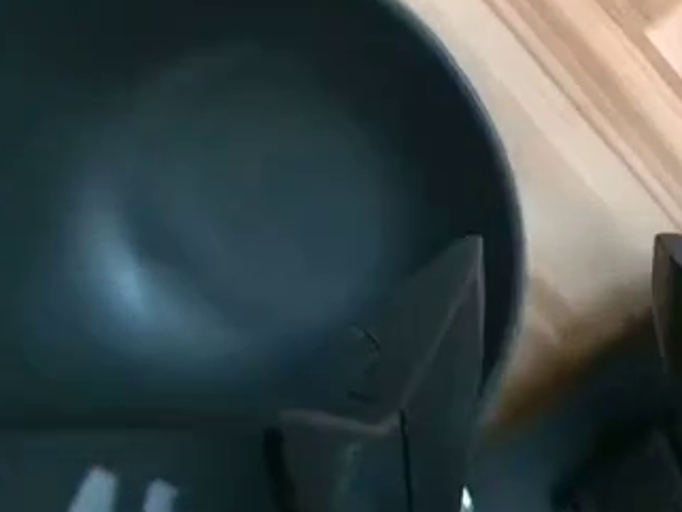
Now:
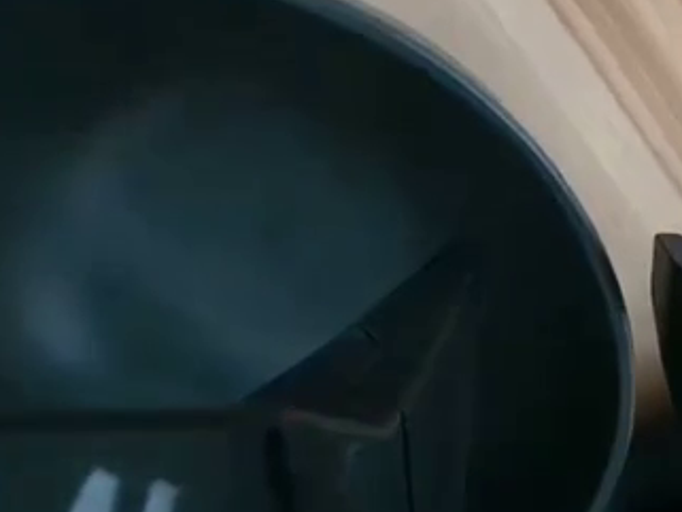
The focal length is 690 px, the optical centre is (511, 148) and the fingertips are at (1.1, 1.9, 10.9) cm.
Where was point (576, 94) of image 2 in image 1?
[507, 64]
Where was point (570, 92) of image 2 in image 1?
[502, 63]
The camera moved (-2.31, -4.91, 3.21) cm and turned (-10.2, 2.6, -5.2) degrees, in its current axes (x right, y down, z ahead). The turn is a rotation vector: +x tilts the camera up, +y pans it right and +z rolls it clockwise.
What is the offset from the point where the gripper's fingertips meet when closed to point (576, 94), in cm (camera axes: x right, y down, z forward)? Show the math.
In image 1: (507, 64)
Lens distortion: small
Without the rotation = (507, 64) rotated by (10.2, -2.6, 5.2) degrees = (489, -66)
Shift in y = -66 - 94 = -160 px
Pixels from centre = -66 - 148 = -214 px
Depth = (focal length * move down - pixels from centre * move ahead) / shift = (690 * (-4.91) - (-214) * 3.21) / (-160) = (-3387.9 - (-686.94)) / (-160) = -2700.96 / (-160) = 16.9 cm
Right of the camera = (x - centre x) * depth / focal length = (576 - 511) * 16.9 / 690 = 1.6 cm
Down from the camera = (y - centre y) * depth / focal length = (94 - 148) * 16.9 / 690 = -1.3 cm
From the fingertips = (right, down, depth) - fingertips = (1.6, -1.3, 16.9) - (1.1, 1.9, 10.9) = (0.5, -3.2, 6.0) cm
Would closing now pinch that exact spot? no
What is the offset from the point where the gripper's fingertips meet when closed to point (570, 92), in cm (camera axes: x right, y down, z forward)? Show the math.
In image 1: (502, 63)
Lens distortion: small
Without the rotation = (502, 63) rotated by (10.2, -2.6, 5.2) degrees = (483, -68)
Shift in y = -68 - 92 = -160 px
Pixels from centre = -68 - 148 = -216 px
Depth = (focal length * move down - pixels from centre * move ahead) / shift = (690 * (-4.91) - (-216) * 3.21) / (-160) = (-3387.9 - (-693.36)) / (-160) = -2694.54 / (-160) = 16.8 cm
Right of the camera = (x - centre x) * depth / focal length = (570 - 511) * 16.8 / 690 = 1.4 cm
Down from the camera = (y - centre y) * depth / focal length = (92 - 148) * 16.8 / 690 = -1.4 cm
From the fingertips = (right, down, depth) - fingertips = (1.4, -1.4, 16.8) - (1.1, 1.9, 10.9) = (0.3, -3.3, 5.9) cm
Would closing now pinch that exact spot? no
